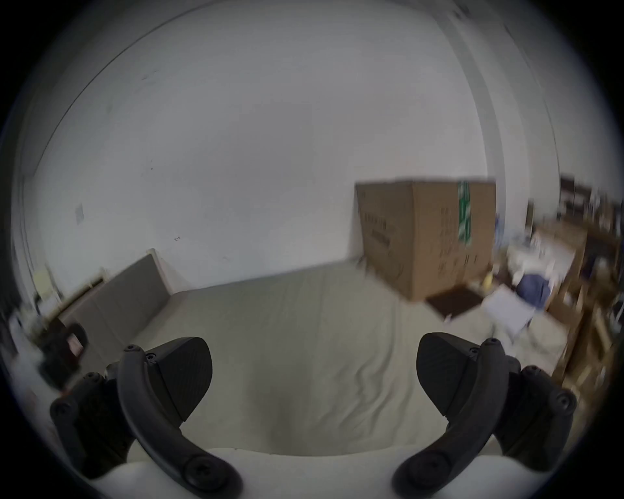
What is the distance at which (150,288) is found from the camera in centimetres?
93.1

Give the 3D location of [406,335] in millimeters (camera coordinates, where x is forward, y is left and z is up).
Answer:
(526, -317, -287)

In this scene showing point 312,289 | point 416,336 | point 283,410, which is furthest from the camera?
point 312,289

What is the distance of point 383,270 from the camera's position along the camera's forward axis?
0.938 meters

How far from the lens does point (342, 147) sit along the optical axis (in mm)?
1014

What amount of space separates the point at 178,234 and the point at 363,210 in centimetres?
123.7

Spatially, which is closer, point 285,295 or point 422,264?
point 422,264

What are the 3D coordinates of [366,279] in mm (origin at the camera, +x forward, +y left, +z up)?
(924, -284, -154)

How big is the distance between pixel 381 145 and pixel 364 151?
13.5 centimetres

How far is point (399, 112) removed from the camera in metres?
0.948

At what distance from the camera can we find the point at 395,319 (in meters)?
0.610

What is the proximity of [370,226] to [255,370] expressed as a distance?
0.896 meters

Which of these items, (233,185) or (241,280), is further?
(241,280)

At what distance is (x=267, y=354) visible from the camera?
0.567 metres

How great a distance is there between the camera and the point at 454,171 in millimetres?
1109

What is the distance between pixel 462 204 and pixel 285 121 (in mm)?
1025

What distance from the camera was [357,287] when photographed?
2.867ft

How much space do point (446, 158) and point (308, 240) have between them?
125.3 cm

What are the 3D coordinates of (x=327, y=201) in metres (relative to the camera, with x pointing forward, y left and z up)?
(1.117, -0.095, 0.299)

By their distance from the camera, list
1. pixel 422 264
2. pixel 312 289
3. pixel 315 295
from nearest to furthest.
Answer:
pixel 422 264 → pixel 315 295 → pixel 312 289

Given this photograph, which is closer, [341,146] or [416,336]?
[416,336]

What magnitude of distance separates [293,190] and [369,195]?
44.6cm

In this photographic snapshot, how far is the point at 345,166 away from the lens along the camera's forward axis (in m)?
1.056
